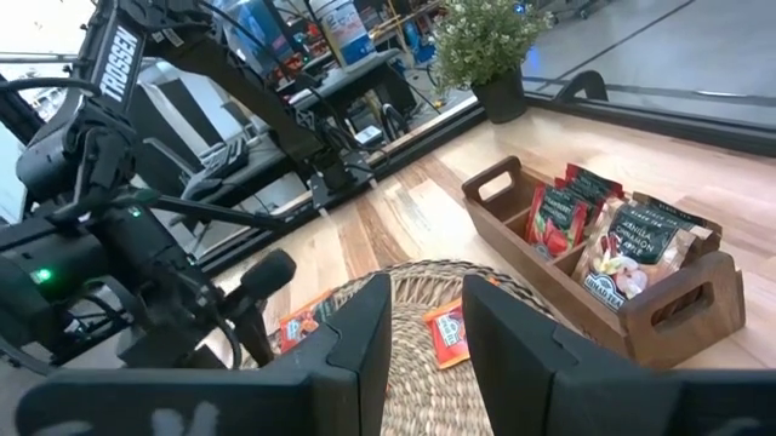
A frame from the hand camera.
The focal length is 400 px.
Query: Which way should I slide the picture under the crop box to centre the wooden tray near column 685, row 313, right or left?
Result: Left
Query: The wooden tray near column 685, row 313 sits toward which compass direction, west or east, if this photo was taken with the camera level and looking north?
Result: East
